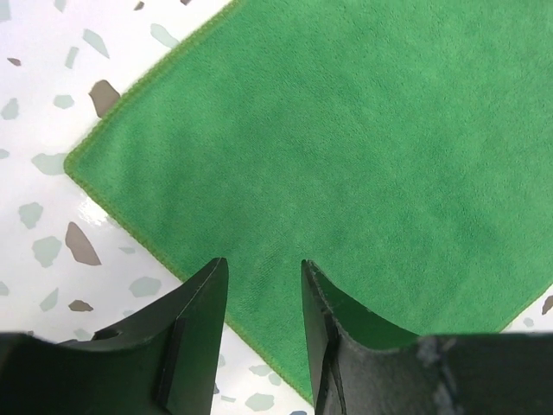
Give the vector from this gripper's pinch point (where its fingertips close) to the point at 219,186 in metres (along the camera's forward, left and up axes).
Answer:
(0.043, 0.028, 0.038)

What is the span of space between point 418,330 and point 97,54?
0.872ft

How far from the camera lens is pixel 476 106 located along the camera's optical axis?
0.706ft

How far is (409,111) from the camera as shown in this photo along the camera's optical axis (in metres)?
0.21

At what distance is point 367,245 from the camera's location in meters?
0.22

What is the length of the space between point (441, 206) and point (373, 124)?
0.07 meters

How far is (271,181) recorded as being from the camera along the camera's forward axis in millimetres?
197

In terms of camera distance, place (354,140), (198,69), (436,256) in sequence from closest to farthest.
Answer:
(198,69)
(354,140)
(436,256)

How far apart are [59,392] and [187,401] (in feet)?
0.16

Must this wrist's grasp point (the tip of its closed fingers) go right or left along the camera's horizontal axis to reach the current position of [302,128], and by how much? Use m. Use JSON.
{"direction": "right", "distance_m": 0.020}

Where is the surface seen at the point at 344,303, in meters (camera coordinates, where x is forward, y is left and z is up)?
(0.094, -0.017, -0.026)

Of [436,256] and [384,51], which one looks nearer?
[384,51]

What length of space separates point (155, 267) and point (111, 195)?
48 millimetres

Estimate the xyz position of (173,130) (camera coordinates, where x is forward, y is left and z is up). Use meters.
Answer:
(0.180, 0.058, 0.043)

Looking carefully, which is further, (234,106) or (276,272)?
(276,272)

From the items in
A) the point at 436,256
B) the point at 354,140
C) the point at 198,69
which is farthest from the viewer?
the point at 436,256

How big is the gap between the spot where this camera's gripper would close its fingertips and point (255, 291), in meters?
0.07

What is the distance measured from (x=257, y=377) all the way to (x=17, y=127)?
0.660 ft

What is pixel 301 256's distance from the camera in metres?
0.21

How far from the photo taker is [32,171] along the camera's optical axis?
0.17 m

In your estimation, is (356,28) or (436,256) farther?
(436,256)

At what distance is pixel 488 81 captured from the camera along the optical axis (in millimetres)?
213

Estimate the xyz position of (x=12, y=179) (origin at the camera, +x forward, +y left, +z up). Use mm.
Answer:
(170, 138, 16)

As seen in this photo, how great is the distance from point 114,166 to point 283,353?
0.16 meters

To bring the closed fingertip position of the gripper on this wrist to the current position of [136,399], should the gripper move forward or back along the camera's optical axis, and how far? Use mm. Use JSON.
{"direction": "back", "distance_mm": 92}

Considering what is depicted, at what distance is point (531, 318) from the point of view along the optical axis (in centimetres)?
26.7

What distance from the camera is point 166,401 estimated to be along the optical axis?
0.07m
